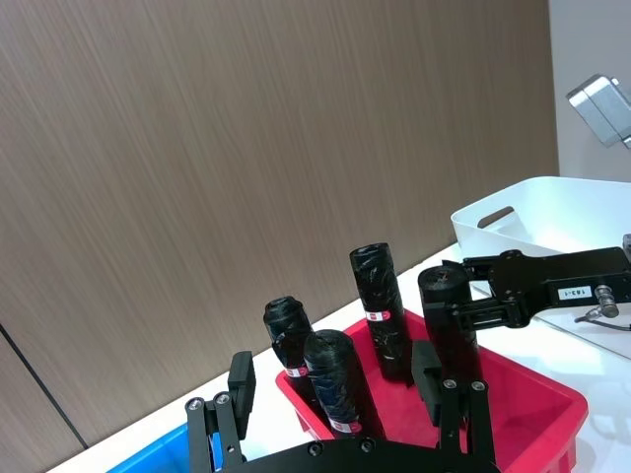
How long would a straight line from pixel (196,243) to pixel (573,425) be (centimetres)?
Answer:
44.8
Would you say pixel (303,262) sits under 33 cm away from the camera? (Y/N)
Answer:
N
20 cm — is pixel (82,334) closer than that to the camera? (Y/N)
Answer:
N
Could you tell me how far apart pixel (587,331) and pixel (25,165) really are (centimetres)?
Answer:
65.3
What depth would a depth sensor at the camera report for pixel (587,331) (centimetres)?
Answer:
42.9
